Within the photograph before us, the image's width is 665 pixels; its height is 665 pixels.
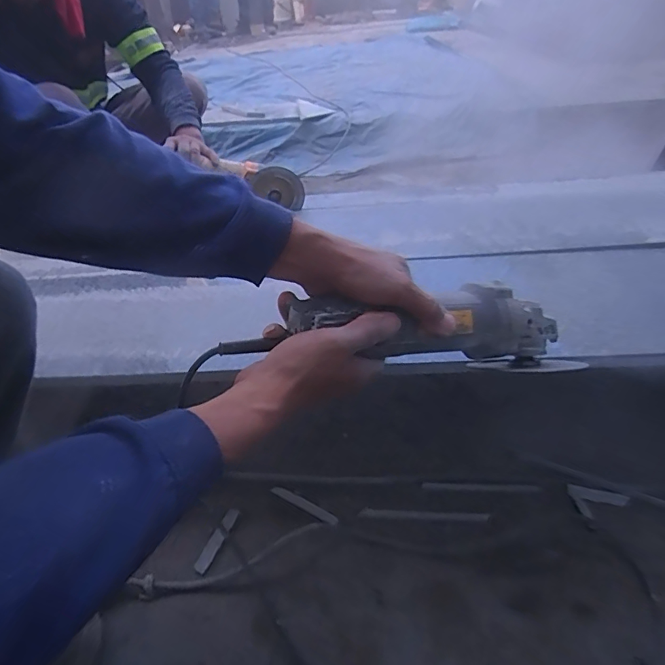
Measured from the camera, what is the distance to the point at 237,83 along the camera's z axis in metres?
2.419

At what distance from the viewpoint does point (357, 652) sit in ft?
1.712

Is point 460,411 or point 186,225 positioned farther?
point 460,411

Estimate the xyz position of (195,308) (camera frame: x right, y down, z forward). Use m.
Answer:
(-0.186, -0.036, 0.612)

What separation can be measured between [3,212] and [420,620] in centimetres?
54.9

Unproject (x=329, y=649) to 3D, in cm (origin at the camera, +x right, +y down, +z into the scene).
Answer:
(-0.9, 31.5, 52.1)

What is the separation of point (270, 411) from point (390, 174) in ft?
4.403

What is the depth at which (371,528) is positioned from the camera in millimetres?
609

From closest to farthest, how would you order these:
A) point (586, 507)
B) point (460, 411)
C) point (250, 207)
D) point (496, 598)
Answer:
point (250, 207)
point (496, 598)
point (586, 507)
point (460, 411)

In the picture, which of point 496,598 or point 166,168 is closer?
point 166,168

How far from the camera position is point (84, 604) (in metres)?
0.241

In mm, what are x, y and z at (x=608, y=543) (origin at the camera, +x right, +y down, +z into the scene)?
(310, 235, 618)

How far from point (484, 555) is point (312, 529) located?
19.7 centimetres

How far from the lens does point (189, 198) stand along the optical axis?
34.2cm

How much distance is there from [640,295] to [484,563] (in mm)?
369

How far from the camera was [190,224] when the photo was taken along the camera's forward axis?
34.6 centimetres

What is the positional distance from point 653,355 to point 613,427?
0.625 ft

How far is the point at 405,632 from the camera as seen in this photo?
1.757 feet

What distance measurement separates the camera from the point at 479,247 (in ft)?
2.339

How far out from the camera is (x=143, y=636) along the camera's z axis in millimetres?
511

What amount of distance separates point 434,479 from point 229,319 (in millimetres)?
342

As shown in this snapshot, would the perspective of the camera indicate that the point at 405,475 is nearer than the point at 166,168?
No

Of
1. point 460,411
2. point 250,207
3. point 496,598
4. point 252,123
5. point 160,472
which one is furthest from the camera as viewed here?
point 252,123
